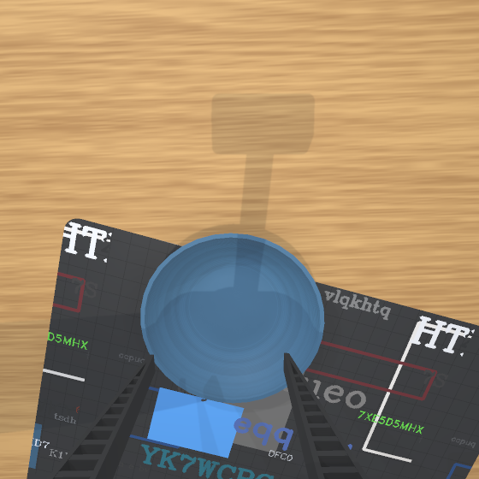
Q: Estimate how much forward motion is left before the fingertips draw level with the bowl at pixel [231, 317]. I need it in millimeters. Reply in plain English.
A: Moving straight along its axis, the tool tip reaches the level of the bowl after 59 mm.
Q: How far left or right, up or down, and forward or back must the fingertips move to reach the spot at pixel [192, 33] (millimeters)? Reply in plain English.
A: The hand-frame displacement from the fingertips to the spot at pixel [192, 33] is 20 mm left, 209 mm up and 69 mm forward.
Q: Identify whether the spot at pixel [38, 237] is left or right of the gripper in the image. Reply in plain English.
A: With respect to the fingers, the spot at pixel [38, 237] is located on the left.
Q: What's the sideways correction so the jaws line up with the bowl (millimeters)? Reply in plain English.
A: Taken left-right from the claw, the bowl is located 7 mm right.
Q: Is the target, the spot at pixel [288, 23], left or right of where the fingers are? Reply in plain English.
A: To center on the spot at pixel [288, 23], the arm must translate right.
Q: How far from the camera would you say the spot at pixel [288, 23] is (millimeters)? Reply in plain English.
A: The range from the camera to the spot at pixel [288, 23] is 198 mm.
